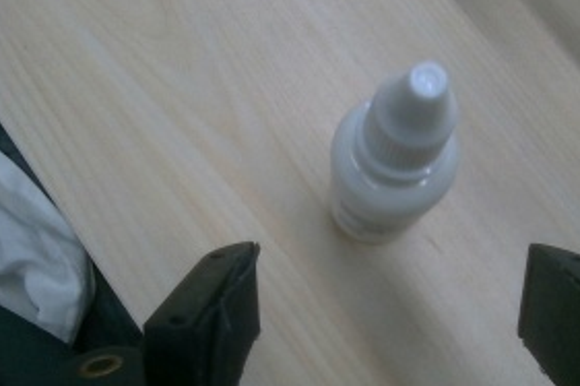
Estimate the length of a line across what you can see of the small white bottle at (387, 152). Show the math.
True size ~ 2.9 cm
Endpoints: (331, 152), (457, 152)
Apparent size = 457 - 331 = 126 px
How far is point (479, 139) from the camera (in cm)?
15.9
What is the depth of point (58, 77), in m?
0.154
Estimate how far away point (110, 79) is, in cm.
15.5
